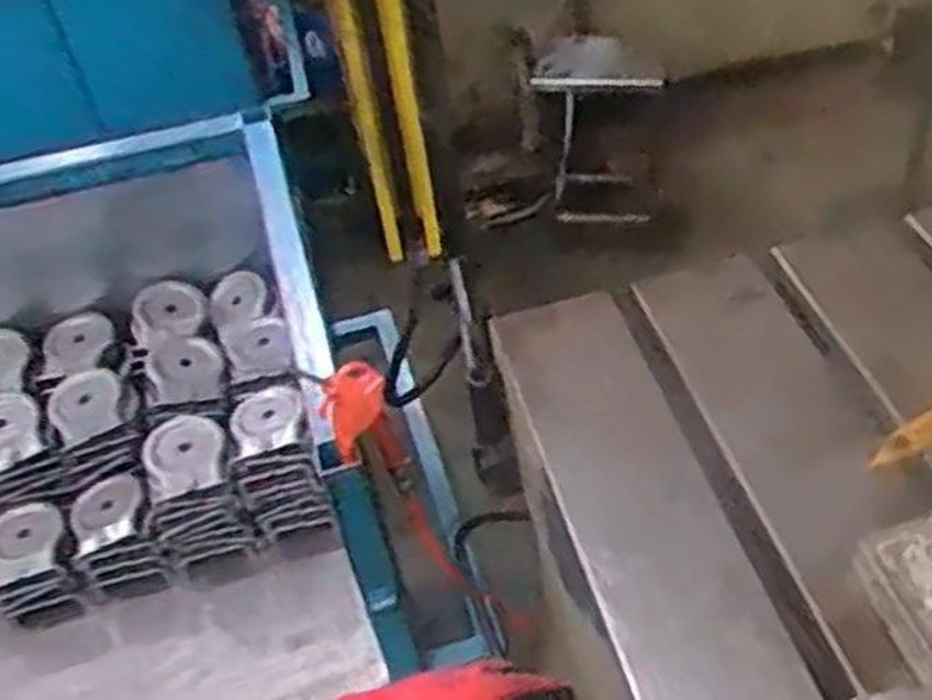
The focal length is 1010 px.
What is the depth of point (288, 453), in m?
1.26
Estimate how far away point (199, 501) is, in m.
1.23
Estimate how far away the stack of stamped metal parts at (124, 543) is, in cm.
126.7
